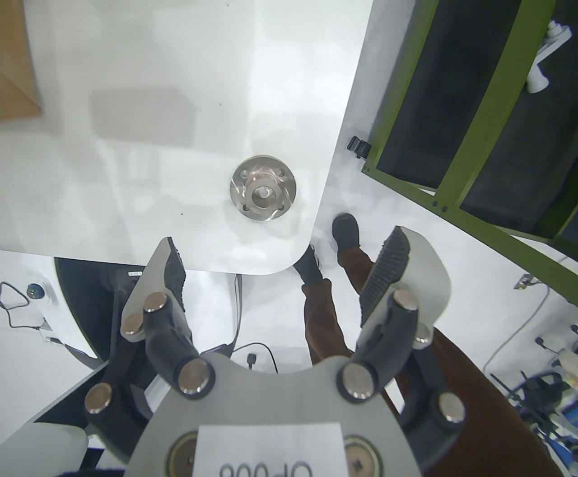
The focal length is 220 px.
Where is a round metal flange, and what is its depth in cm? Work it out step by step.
Location: (263, 188)
Endpoints: (236, 168), (289, 208)
Size in pixels = √((289 - 236)² + (208 - 168)²) = 66 px
Real size ≈ 5.5 cm
Distance from the camera = focal length × real size / size in pixels = 220 × 5.5 / 66 = 18.3 cm
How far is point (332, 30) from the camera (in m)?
0.140
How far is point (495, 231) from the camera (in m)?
0.306
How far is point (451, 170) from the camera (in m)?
0.395
